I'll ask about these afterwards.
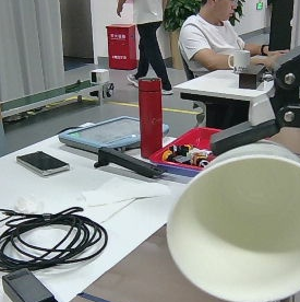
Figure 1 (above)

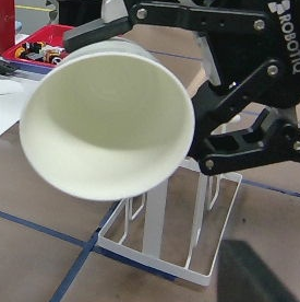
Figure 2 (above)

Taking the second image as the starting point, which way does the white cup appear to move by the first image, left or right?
right

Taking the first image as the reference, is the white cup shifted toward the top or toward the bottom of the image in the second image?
toward the top

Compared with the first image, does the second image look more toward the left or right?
right

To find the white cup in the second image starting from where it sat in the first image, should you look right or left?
left

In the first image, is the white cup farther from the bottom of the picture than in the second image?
no

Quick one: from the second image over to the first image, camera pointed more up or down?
up

